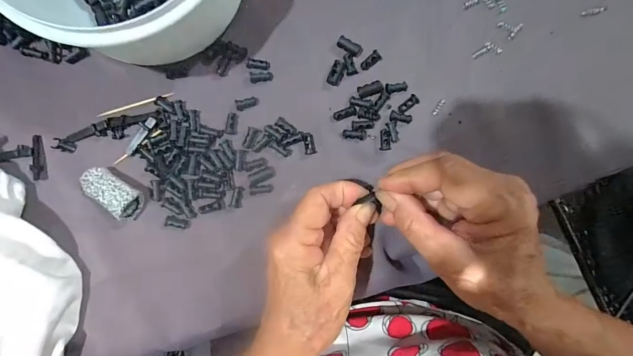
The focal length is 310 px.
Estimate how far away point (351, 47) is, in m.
0.241
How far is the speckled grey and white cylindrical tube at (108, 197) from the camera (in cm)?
23.8
